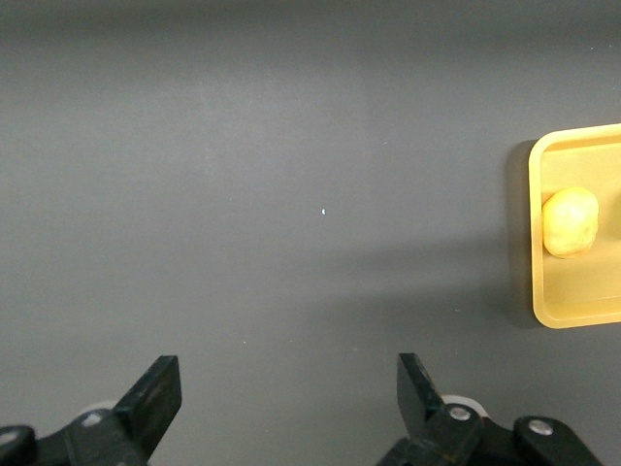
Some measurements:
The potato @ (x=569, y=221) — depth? 46.9cm
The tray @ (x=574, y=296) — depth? 53.3cm
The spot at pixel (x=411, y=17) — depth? 48.0cm
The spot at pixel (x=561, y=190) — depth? 49.0cm
